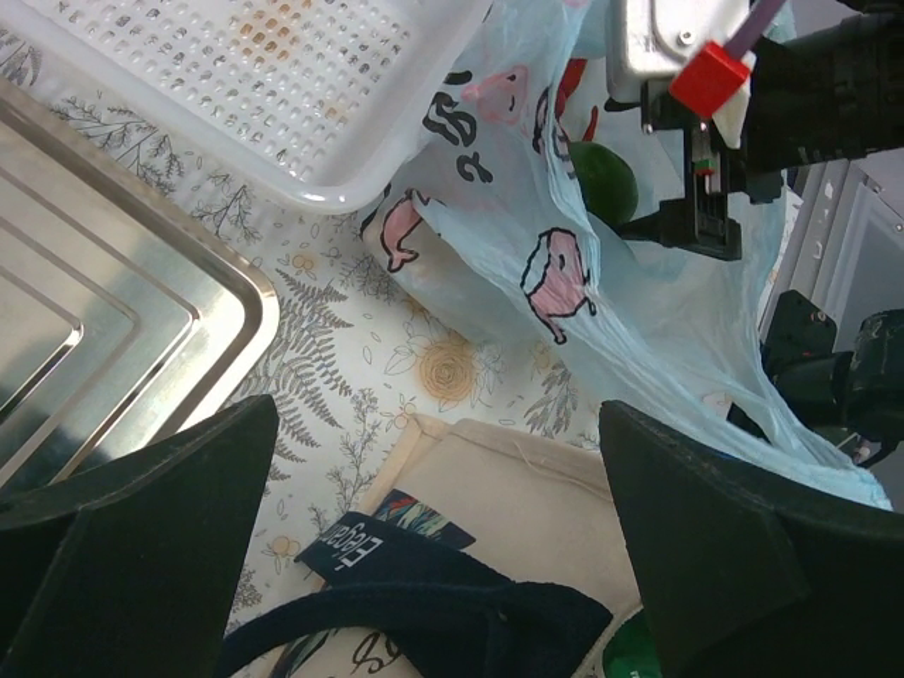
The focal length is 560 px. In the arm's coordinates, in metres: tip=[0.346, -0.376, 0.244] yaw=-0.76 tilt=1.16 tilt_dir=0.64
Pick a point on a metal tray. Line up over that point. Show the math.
Metal tray: at (136, 321)
Where the gripper would land: (313, 453)
Gap right in the picture ~ -0.109 m
Gap up in the picture ~ 0.072 m
Picture right, in the arm's axes = (cos(yaw), sin(yaw)) = (cos(-0.76), sin(-0.76)) = (0.725, -0.689)
Picture up, in the arm's axes = (-sin(yaw), cos(yaw)) = (0.689, 0.725)
Move = gap right * picture right + gap up * picture up = -0.109 * (0.725, -0.689) + 0.072 * (0.689, 0.725) = (-0.029, 0.127) m
New position = tip + move = (0.346, -0.376) + (-0.029, 0.127) = (0.317, -0.249) m
Distance to move = sqrt((-0.029)**2 + 0.127**2) = 0.130 m
Lined up before moving (within 0.02 m)? 0.130 >= 0.02, so no
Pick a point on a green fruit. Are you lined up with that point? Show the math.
Green fruit: at (608, 180)
Where the gripper would land: (313, 453)
Gap right in the picture ~ 0.160 m
Gap up in the picture ~ 0.171 m
Picture right, in the arm's axes = (cos(yaw), sin(yaw)) = (cos(-0.76), sin(-0.76)) = (0.725, -0.689)
Picture up, in the arm's axes = (-sin(yaw), cos(yaw)) = (0.689, 0.725)
Move = gap right * picture right + gap up * picture up = 0.160 * (0.725, -0.689) + 0.171 * (0.689, 0.725) = (0.234, 0.014) m
New position = tip + move = (0.346, -0.376) + (0.234, 0.014) = (0.580, -0.362) m
Distance to move = sqrt(0.234**2 + 0.014**2) = 0.234 m
Lined up (within 0.02 m)? 0.234 >= 0.02, so no
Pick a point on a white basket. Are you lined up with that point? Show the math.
White basket: at (308, 92)
Where the gripper would land: (313, 453)
Gap right in the picture ~ -0.023 m
Gap up in the picture ~ 0.243 m
Picture right, in the arm's axes = (cos(yaw), sin(yaw)) = (cos(-0.76), sin(-0.76)) = (0.725, -0.689)
Picture up, in the arm's axes = (-sin(yaw), cos(yaw)) = (0.689, 0.725)
Move = gap right * picture right + gap up * picture up = -0.023 * (0.725, -0.689) + 0.243 * (0.689, 0.725) = (0.151, 0.192) m
New position = tip + move = (0.346, -0.376) + (0.151, 0.192) = (0.497, -0.184) m
Distance to move = sqrt(0.151**2 + 0.192**2) = 0.244 m
Lined up (within 0.02 m)? 0.244 >= 0.02, so no
